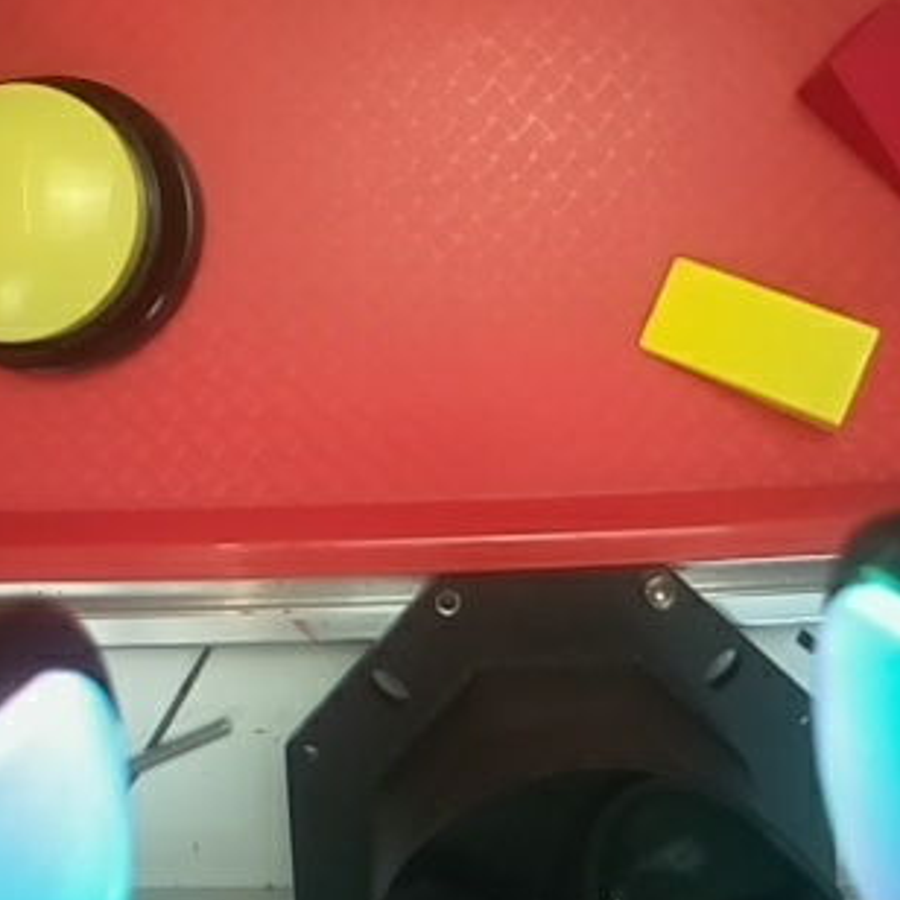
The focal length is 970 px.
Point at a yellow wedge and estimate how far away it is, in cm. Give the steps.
Location: (758, 340)
Edges: (656, 300), (860, 382)
Size in pixels = √((860 - 656)² + (382 - 300)²) = 220 px
Real size ≈ 6.1 cm
Distance from the camera = focal length × real size / size in pixels = 970 × 6.1 / 220 = 26.9 cm
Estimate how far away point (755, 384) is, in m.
0.275
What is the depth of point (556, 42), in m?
0.296
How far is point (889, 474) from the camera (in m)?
0.292
